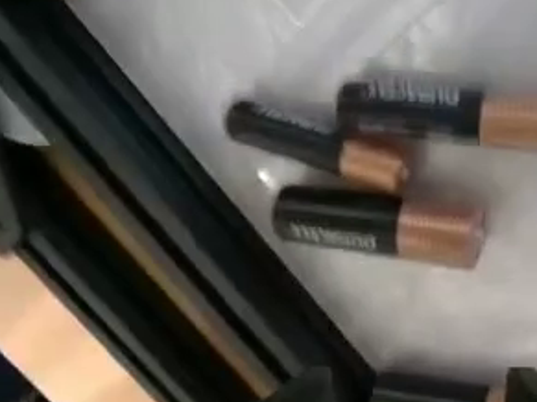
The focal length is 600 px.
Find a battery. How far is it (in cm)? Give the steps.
Pixel: (353, 220)
Opposite edges: (374, 253), (382, 195)
Size in the image = sqrt((382 - 374)**2 + (253 - 195)**2) = 59 px
Real size ~ 1.3 cm
Distance from the camera = focal length * real size / size in the image = 600 * 1.3 / 59 = 13.2 cm
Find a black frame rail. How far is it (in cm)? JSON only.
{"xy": [107, 209], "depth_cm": 17.2}
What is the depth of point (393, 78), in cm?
12.4
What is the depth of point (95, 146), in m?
0.150
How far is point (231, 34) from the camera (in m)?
0.135
